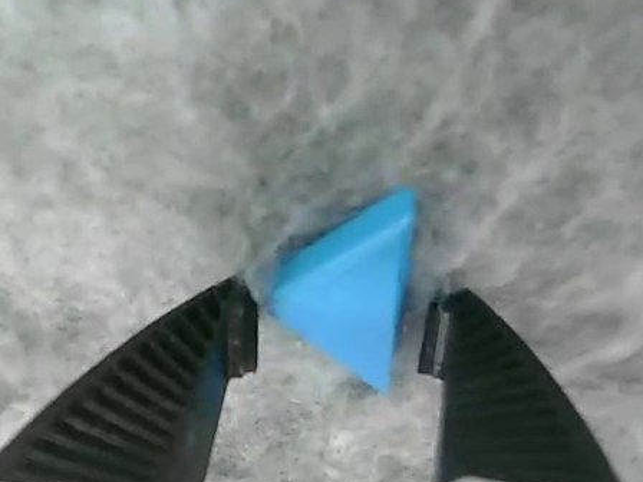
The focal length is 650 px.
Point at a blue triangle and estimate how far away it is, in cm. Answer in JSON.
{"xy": [348, 280], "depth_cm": 10.6}
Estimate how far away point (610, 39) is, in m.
0.085
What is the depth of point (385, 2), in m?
0.084
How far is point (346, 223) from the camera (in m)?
0.105
